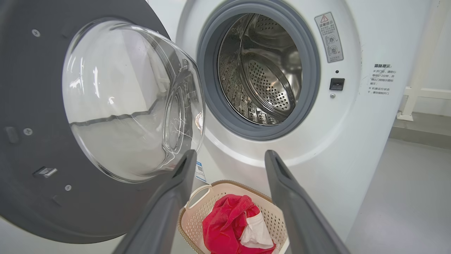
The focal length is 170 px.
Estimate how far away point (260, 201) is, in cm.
51.2
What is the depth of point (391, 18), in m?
0.226
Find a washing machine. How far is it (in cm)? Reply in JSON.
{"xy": [289, 73], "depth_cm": 70.0}
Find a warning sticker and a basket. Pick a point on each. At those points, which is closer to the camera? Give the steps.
Warning sticker: at (325, 20), depth ≈ 28.7 cm
Basket: at (195, 212), depth ≈ 52.1 cm
Comparison: 28.7 < 52.1
Closer to the camera: warning sticker
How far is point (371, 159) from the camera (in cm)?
32.0
